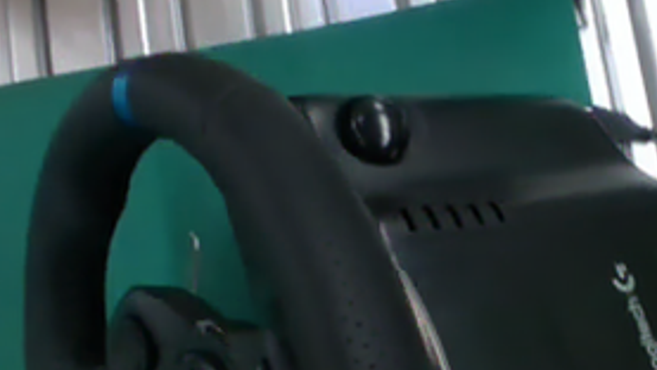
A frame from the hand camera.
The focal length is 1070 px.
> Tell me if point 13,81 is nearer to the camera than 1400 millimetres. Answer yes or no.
Yes
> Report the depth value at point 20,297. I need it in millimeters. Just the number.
572
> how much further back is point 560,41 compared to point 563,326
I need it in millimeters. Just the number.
131
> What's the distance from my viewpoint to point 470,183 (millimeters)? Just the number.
428
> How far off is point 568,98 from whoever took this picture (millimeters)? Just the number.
529
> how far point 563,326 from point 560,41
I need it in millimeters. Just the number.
184
